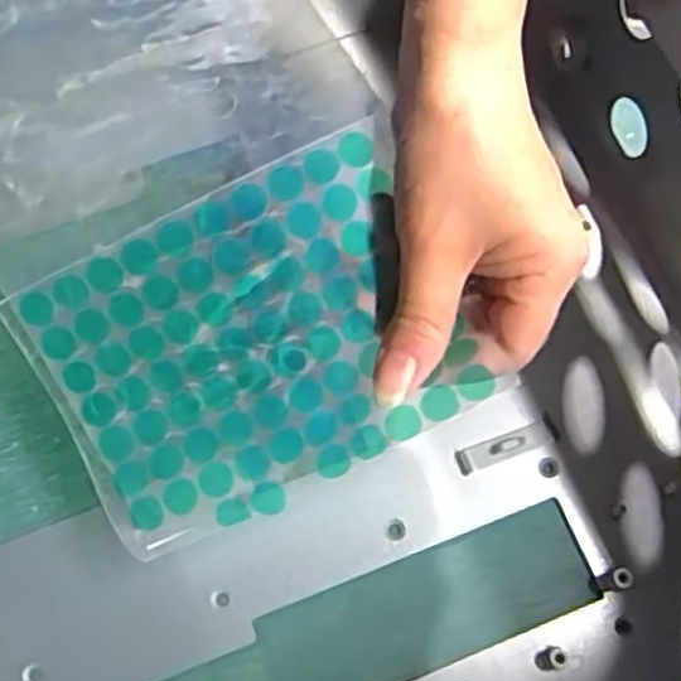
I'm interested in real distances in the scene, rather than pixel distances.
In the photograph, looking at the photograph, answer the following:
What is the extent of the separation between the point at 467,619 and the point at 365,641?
4.0 cm

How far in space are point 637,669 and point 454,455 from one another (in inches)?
4.07

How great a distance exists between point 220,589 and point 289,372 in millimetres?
101

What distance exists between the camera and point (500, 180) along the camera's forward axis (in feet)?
0.769

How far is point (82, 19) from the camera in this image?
284mm

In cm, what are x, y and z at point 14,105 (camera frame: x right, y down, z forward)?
(-10.7, -7.8, 26.7)

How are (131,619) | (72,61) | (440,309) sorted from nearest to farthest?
(440,309) → (72,61) → (131,619)

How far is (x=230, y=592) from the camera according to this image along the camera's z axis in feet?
1.030

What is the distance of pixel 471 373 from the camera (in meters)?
0.249

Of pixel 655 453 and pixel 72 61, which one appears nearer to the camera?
pixel 72 61

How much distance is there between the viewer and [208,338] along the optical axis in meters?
0.267

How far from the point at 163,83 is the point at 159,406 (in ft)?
0.358

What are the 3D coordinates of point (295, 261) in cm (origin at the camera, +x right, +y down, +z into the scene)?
(-1.4, -2.5, 26.0)

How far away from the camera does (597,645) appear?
309 millimetres

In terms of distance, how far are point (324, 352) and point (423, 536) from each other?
10.1 centimetres

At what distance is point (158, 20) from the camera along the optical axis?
28.6 centimetres

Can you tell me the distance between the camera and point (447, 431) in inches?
13.30

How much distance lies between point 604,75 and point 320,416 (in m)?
0.204

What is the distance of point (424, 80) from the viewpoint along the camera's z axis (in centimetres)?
24.0

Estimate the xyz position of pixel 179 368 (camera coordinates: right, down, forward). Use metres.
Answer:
(-0.053, 0.009, 0.269)

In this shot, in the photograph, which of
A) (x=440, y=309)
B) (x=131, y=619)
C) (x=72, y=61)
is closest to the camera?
(x=440, y=309)

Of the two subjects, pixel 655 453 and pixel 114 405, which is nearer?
pixel 114 405
